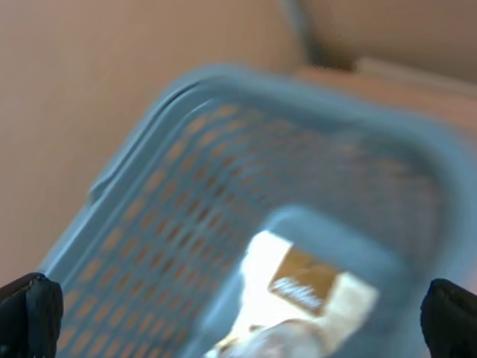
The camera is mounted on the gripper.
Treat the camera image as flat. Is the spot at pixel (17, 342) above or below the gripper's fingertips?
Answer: Below.
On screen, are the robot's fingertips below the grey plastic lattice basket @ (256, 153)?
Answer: Yes.
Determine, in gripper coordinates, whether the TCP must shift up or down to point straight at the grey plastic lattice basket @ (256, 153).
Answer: Down.
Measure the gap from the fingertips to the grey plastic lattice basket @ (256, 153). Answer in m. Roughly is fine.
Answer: Roughly 0.34 metres.
